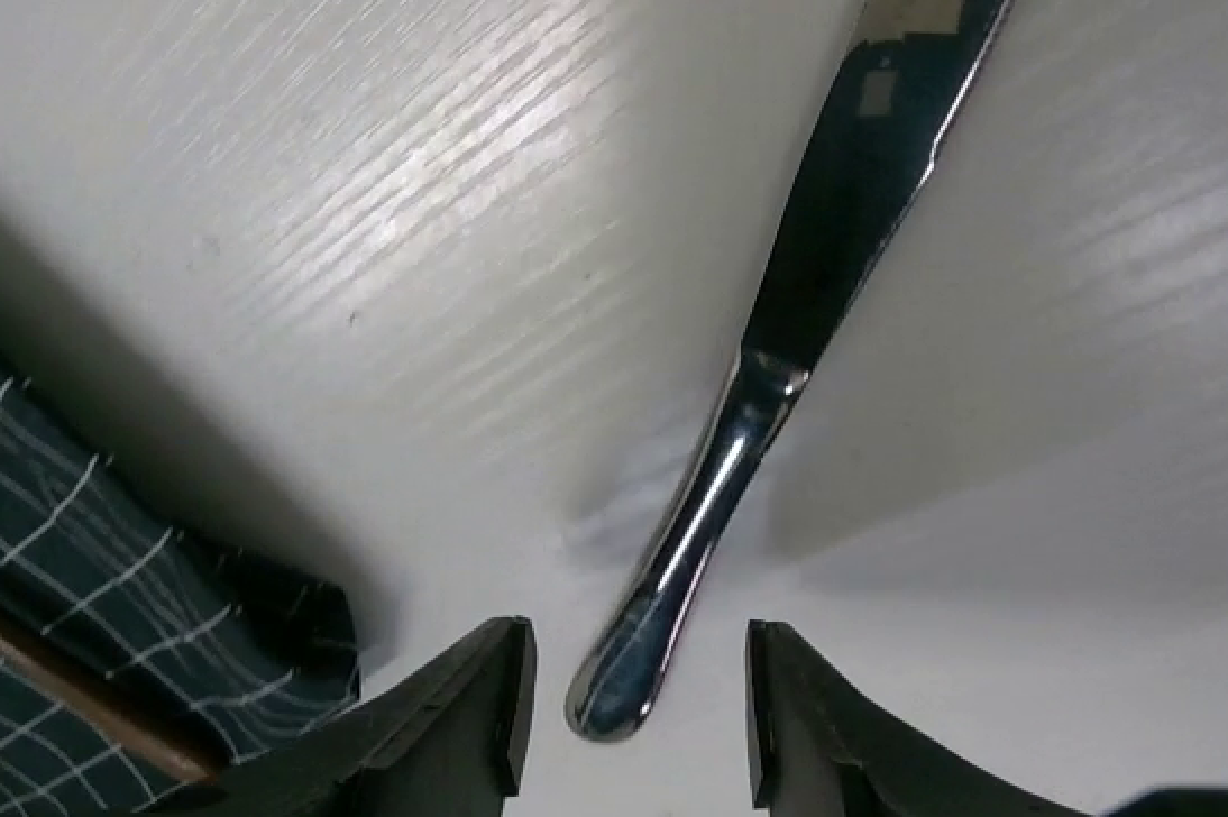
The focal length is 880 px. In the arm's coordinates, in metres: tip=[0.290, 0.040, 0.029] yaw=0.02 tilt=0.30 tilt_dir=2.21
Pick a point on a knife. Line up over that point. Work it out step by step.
Knife: pixel (719, 476)
Where the gripper would land: (654, 585)
Error right in the picture ≈ 0.010 m
Error up in the picture ≈ 0.025 m
Picture right, in the arm's axes = (cos(yaw), sin(yaw)) = (cos(0.02), sin(0.02)) = (1.000, 0.020)
Picture up, in the arm's axes = (-sin(yaw), cos(yaw)) = (-0.020, 1.000)
Move = error right × picture right + error up × picture up = 0.010 × (1.000, 0.020) + 0.025 × (-0.020, 1.000) = (0.009, 0.025) m
Target = tip + move = (0.290, 0.040) + (0.009, 0.025) = (0.299, 0.065) m
Distance to move = √(0.009² + 0.025²) = 0.027 m
Lined up already (within 0.02 m)? 0.027 ≥ 0.02, so no
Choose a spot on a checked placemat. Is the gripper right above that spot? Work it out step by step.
Checked placemat: pixel (46, 580)
Where the gripper would land: (654, 585)
Error right in the picture ≈ -0.125 m
Error up in the picture ≈ -0.010 m
Picture right, in the arm's axes = (cos(yaw), sin(yaw)) = (cos(0.02), sin(0.02)) = (1.000, 0.020)
Picture up, in the arm's axes = (-sin(yaw), cos(yaw)) = (-0.020, 1.000)
Move = error right × picture right + error up × picture up = -0.125 × (1.000, 0.020) + (-0.010) × (-0.020, 1.000) = (-0.125, -0.013) m
Target = tip + move = (0.290, 0.040) + (-0.125, -0.013) = (0.165, 0.027) m
Distance to move = √((-0.125)² + (-0.013)²) = 0.126 m
Lined up (within 0.02 m)? 0.126 ≥ 0.02, so no
